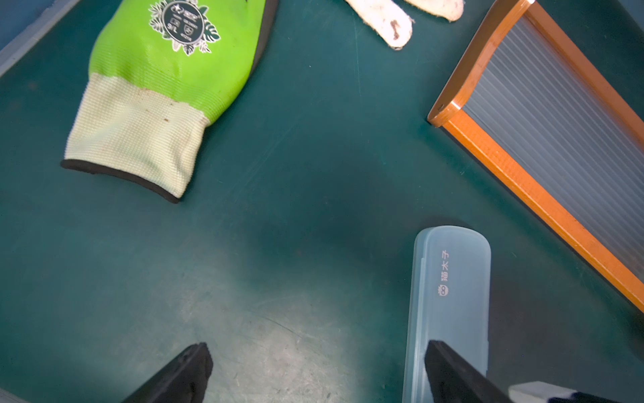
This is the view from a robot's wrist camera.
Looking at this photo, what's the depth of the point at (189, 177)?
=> 16.9 cm
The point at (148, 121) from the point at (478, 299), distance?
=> 30.1 cm
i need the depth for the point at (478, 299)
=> 20.5 cm
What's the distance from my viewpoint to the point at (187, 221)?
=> 17.3 cm
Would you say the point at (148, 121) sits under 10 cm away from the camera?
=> no
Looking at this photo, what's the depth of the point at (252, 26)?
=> 18.0 cm
